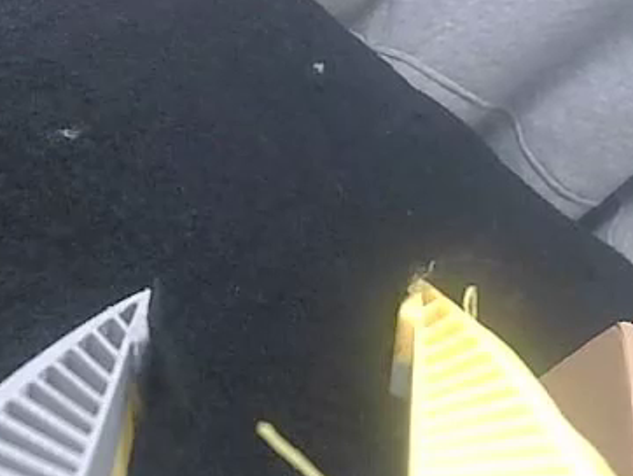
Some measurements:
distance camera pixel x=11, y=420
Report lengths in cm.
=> 9.4 cm
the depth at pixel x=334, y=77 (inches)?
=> 17.3 in
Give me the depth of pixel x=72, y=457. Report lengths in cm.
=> 9.3 cm
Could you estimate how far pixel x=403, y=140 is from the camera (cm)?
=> 43.9 cm
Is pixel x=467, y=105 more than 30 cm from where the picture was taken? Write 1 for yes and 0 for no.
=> 1
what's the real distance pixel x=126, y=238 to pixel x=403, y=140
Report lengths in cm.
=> 20.4 cm
